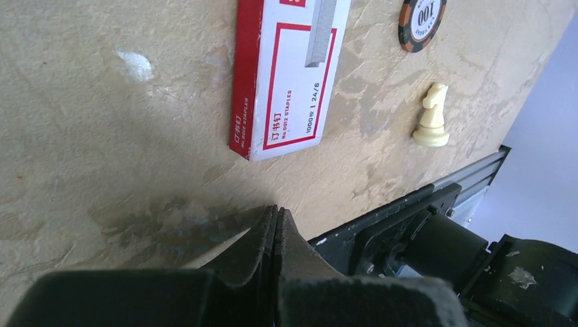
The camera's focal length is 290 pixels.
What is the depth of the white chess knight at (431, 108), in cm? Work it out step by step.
Actual size ≈ 4.1 cm
Edges: (431, 87), (431, 146)
Apparent size = 146 - 87 = 59 px
Distance from the camera = focal length × actual size / apparent size = 290 × 4.1 / 59 = 20.2 cm
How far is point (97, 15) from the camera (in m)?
0.071
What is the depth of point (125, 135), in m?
0.088
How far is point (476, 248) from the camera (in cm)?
25.6
